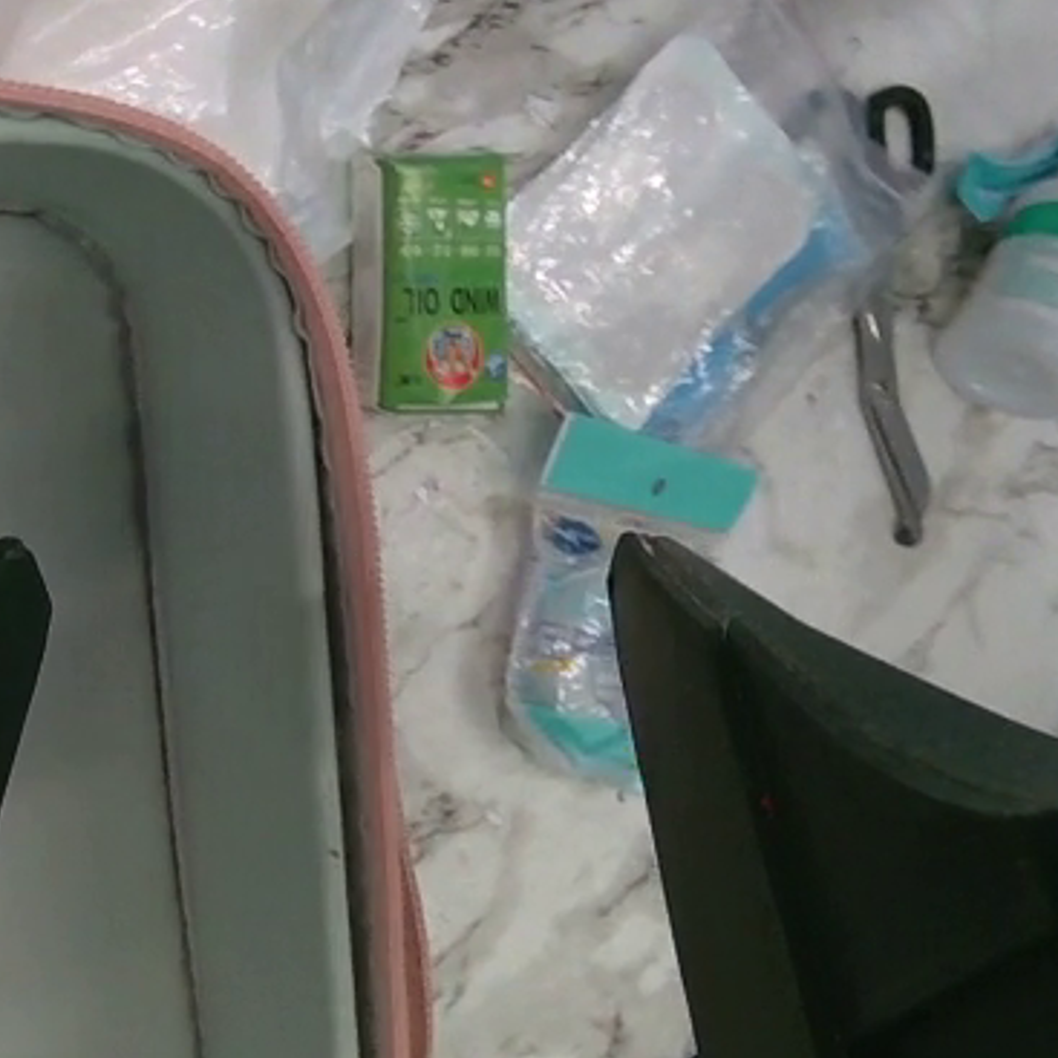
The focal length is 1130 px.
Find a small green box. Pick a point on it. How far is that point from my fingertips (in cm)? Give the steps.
Where the fingertips would meet: at (324, 562), depth ≈ 14.9 cm
Small green box: at (430, 318), depth ≈ 24.8 cm
Forward = object depth − fingertip depth = 24.8 − 14.9 = 9.9 cm
Right of the fingertips ≈ 1.8 cm
Down from the fingertips ≈ -4.1 cm
Total distance = √(forward² + right² + down²) = √(9.9² + 1.8² + (-4.1)²) = 10.9 cm
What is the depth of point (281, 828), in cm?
19.2
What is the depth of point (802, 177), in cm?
29.7
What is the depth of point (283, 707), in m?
0.183
